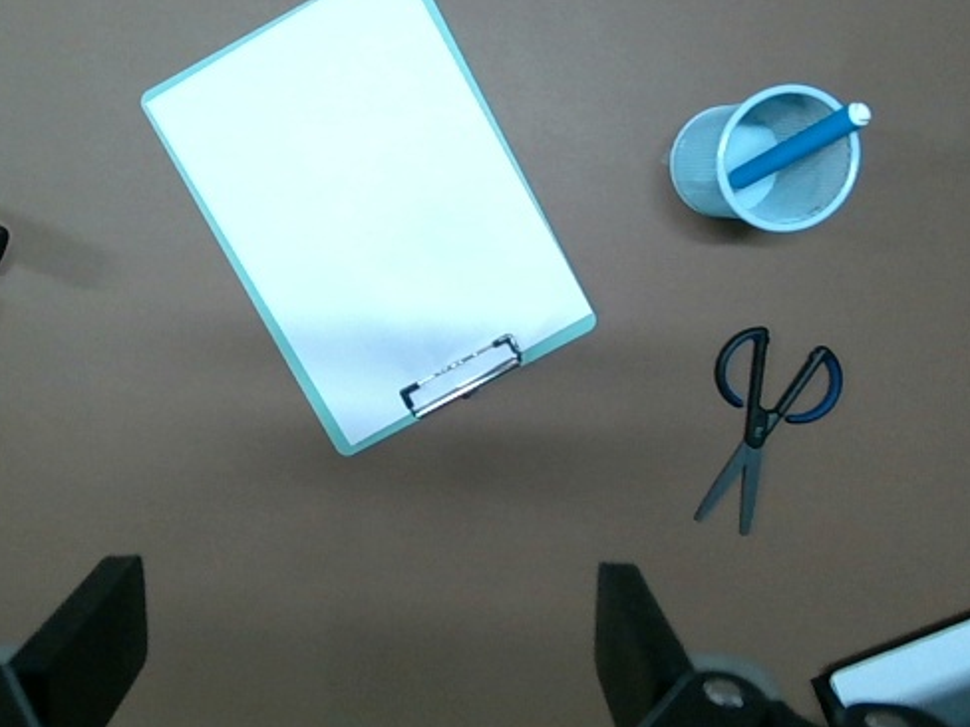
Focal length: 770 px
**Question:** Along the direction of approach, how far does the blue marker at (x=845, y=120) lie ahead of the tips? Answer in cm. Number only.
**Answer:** 30.5

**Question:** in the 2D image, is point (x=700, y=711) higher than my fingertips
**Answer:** no

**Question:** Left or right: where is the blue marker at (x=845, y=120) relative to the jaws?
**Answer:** right

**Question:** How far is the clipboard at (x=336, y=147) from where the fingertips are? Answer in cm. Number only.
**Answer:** 43.9

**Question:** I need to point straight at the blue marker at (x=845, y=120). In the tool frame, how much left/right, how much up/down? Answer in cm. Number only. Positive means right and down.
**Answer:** [26.2, -13.3]

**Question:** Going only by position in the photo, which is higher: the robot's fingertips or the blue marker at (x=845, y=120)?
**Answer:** the blue marker at (x=845, y=120)

